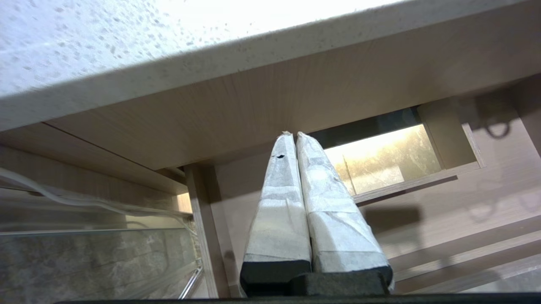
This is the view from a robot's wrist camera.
Between the surface at (222, 120) and the surface at (118, 144), how far is it, in centimetres?
=> Around 14.1 centimetres.
Need to know the nearer one: the surface at (97, 148) or the surface at (203, 213).
=> The surface at (97, 148) sits closer.
Can you see whether the surface at (118, 144) or the surface at (334, 136) is farther from the camera?
=> It would be the surface at (334, 136).
The surface at (442, 78): more than 20 centimetres from the lens or not?
=> yes
For the log: distance between the surface at (97, 148) and the surface at (203, 213), in centimetres?
=> The distance is about 32.5 centimetres.
